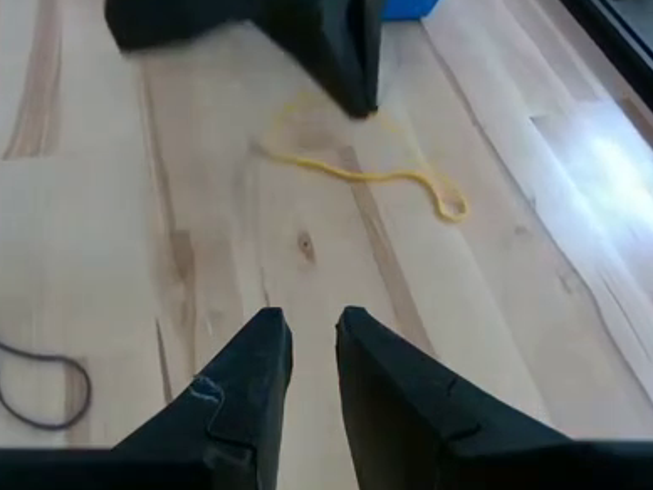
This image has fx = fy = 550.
how far is it the spot at column 167, row 145 to the spot at column 131, row 390
Measure in centimeters. Round it. Return JSON. Answer: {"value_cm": 15}
Along the viewing direction, how far away is the spot at column 167, row 145? Measure in centimeters. Round it. Return JSON. Answer: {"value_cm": 32}
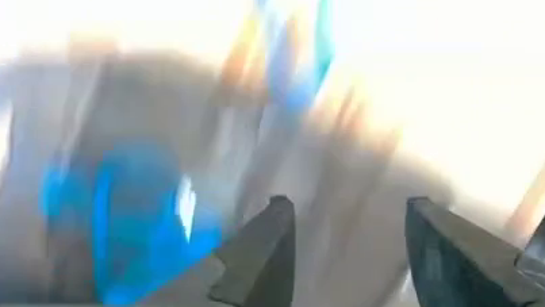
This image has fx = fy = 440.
how far is it the spot at column 422, row 134 to the spot at column 207, row 87
Measure in centimeters. Round it. Return JSON. Answer: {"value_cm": 10}
Along the viewing direction, how far away is the spot at column 207, row 87? Measure in centimeters. Round it. Return JSON. Answer: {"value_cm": 19}
